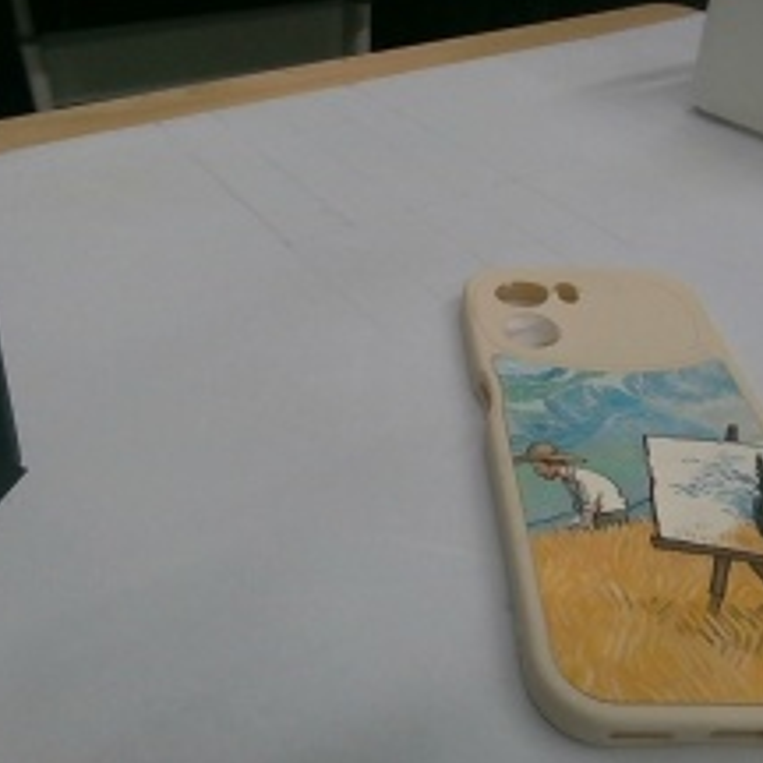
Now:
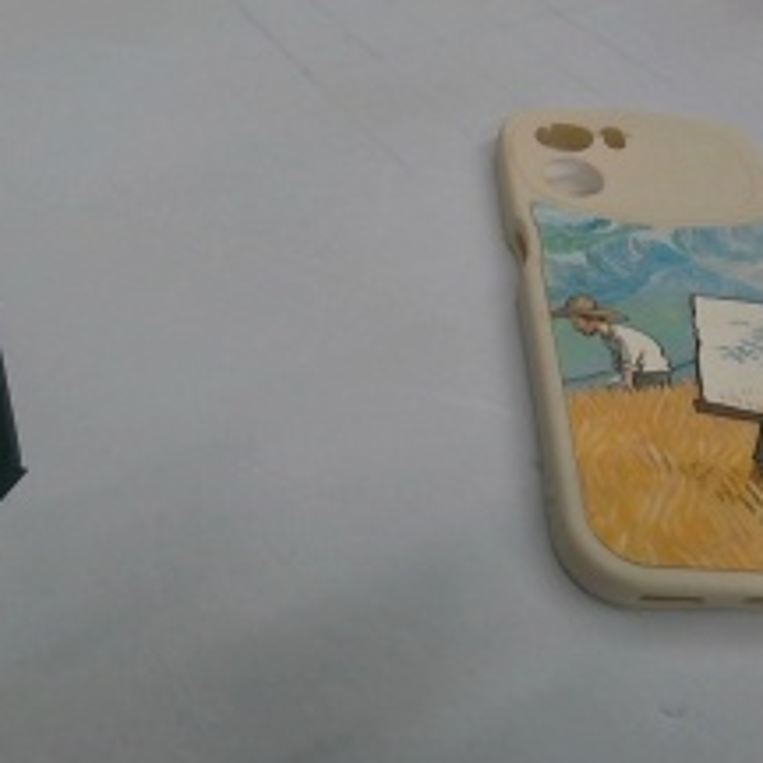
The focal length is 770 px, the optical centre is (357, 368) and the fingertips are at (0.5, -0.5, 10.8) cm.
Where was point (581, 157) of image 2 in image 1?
[538, 311]
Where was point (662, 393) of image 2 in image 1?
[620, 531]
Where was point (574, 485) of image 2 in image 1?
[540, 625]
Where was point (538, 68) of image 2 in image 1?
[498, 231]
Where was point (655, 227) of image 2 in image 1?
[608, 373]
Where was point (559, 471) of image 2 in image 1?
[527, 611]
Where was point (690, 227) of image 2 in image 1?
[641, 372]
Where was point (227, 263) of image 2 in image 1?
[211, 420]
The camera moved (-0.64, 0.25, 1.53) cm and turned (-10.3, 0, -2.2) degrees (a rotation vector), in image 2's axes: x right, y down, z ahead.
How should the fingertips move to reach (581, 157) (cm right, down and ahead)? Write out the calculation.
Same point in image 1: (538, 311)
Lens distortion: small
Without the rotation = (538, 311) rotated by (10.3, 0, 2.2) degrees = (548, 176)
Disparity in x = 548 - 581 = -33 px
Pixels from centre = 548 - 357 = 191 px
Depth = (focal length × move right - pixels from centre × move ahead) / disparity = (770 × (-0.64) - 191 × 1.53) / (-33) = (-492.8 - 292.23) / (-33) = -785.03 / (-33) = 23.8 cm
Right of the camera = (x - centre x) × depth / focal length = (581 - 357) × 23.8 / 770 = 6.9 cm
Down from the camera = (y - centre y) × depth / focal length = (157 - 368) × 23.8 / 770 = -6.5 cm
From the fingertips = (right, down, depth) - fingertips = (6.9, -6.5, 23.8) - (0.5, -0.5, 10.8) = (6.4, -6.0, 13.0) cm
Would closing now pinch that exact spot? no
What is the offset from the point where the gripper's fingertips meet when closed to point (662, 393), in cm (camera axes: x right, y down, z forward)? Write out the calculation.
Same point in image 1: (620, 531)
Lens distortion: small
Without the rotation = (620, 531) rotated by (10.3, 0, 2.2) degrees = (610, 400)
Disparity in x = 610 - 662 = -52 px
Pixels from centre = 610 - 357 = 253 px
Depth = (focal length × move right - pixels from centre × move ahead) / disparity = (770 × (-0.64) - 253 × 1.53) / (-52) = (-492.8 - 387.09) / (-52) = -879.89 / (-52) = 16.9 cm
Right of the camera = (x - centre x) × depth / focal length = (662 - 357) × 16.9 / 770 = 6.7 cm
Down from the camera = (y - centre y) × depth / focal length = (393 - 368) × 16.9 / 770 = 0.5 cm
From the fingertips = (right, down, depth) - fingertips = (6.7, 0.5, 16.9) - (0.5, -0.5, 10.8) = (6.2, 1.0, 6.1) cm
Would closing now pinch that exact spot? no
